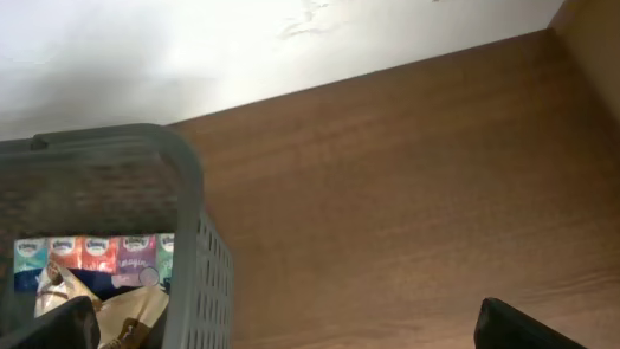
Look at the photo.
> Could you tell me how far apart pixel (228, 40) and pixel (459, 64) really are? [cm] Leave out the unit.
39.8
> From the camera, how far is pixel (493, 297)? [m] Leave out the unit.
0.520
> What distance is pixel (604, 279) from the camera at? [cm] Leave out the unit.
51.7
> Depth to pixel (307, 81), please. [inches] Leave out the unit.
26.6
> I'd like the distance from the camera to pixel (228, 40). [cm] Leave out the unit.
55.5
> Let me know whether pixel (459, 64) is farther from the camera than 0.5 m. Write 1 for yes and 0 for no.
1
